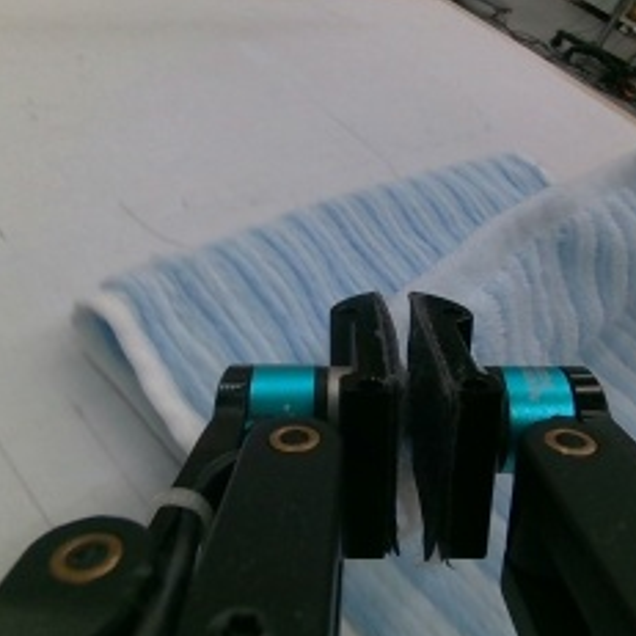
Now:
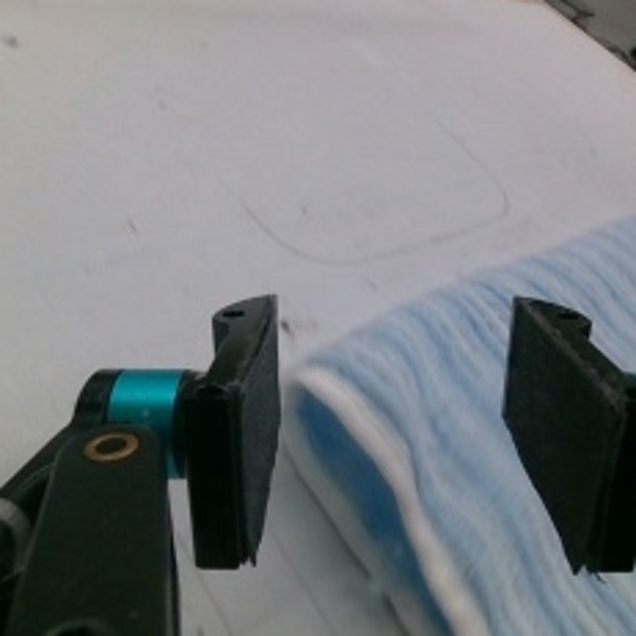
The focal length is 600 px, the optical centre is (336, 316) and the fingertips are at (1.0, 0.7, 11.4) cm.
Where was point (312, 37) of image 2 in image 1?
[196, 43]
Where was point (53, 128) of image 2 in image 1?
out of view
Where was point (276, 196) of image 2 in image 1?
[155, 193]
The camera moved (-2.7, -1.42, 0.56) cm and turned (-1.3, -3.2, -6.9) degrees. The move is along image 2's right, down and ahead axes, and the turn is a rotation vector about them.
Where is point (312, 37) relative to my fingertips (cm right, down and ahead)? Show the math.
Match in image 1: (196, 43)
Lens distortion: small
With the camera's turn undone = (196, 43) rotated by (1.3, 3.2, 6.9) degrees = (264, 16)
Disparity in x = 264 − 312 = -48 px
Pixels from centre = 264 − 336 = -72 px
Depth = (focal length × move right − pixels from centre × move ahead) ÷ disparity = (600 × (-2.7) − (-72) × 0.56) ÷ (-48) = (-1620 − (-40.32)) ÷ (-48) = -1579.68 ÷ (-48) = 32.9 cm
Right of the camera = (x − centre x) × depth ÷ focal length = (312 − 336) × 32.9 ÷ 600 = -1.3 cm
Down from the camera = (y − centre y) × depth ÷ focal length = (37 − 316) × 32.9 ÷ 600 = -15.3 cm
From the fingertips = (right, down, depth) − fingertips = (-1.3, -15.3, 32.9) − (1.0, 0.7, 11.4) = (-2.3, -16.0, 21.5) cm
Would the fingertips close on that exact spot? no
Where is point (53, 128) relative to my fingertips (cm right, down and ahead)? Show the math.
Match in image 1: out of view, so can't triangulate
Depth by eye ≈ 20.2 cm
Right of the camera = (x − centre x) × depth ÷ focal length = (53 − 336) × 20.2 ÷ 600 = -9.5 cm
Down from the camera = (y − centre y) × depth ÷ focal length = (128 − 316) × 20.2 ÷ 600 = -6.3 cm
From the fingertips = (right, down, depth) − fingertips = (-9.5, -6.3, 20.2) − (1.0, 0.7, 11.4) = (-10.5, -7.0, 8.8) cm
Would the fingertips close on that exact spot? no
